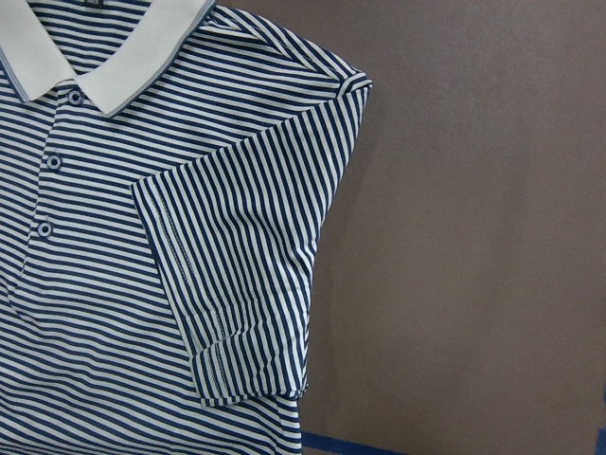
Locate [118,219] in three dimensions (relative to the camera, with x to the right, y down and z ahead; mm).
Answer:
(-132, -5, 312)

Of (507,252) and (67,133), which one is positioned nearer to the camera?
(507,252)

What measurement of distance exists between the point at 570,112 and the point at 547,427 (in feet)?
0.65

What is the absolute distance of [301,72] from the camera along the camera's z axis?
0.983 ft

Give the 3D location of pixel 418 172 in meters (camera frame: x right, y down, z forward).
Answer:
(0.075, -0.036, 0.289)

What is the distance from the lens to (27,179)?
0.32 m

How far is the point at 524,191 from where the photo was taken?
0.28 m

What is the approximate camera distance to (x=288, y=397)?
0.911 feet

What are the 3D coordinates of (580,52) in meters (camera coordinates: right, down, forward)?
(0.176, -0.110, 0.277)

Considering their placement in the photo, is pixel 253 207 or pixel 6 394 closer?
pixel 253 207

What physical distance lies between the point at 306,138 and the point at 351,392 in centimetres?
17.0

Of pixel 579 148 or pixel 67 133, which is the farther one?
pixel 67 133

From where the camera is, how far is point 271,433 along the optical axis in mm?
285

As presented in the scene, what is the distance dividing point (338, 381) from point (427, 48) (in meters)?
0.23

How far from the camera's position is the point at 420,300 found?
285 millimetres

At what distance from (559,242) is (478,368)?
94mm

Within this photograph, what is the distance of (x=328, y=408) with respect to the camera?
0.29m

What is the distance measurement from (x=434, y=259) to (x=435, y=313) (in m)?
0.04

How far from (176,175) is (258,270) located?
0.09m

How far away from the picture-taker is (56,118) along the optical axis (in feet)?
1.05

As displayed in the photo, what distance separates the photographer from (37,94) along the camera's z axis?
31.9 cm
